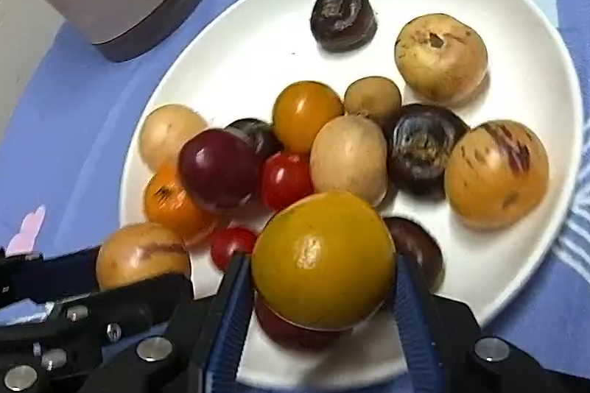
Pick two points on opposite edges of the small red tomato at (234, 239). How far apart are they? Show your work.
Real span ≈ 2.4 cm
Endpoints: (210, 257), (250, 229)
Span in pixels = sqrt((250 - 210)^2 + (257 - 229)^2) = 49 px
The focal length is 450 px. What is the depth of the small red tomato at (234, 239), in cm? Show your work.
Depth = focal length * real span / span in pixels = 450 * 2.4 / 49 = 22.0 cm
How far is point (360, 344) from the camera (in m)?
0.179
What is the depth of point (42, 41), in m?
1.191
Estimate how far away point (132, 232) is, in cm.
17.3
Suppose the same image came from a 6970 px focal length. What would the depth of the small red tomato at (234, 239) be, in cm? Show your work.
Depth = focal length * real span / span in pixels = 6970 * 2.4 / 49 = 341.4 cm
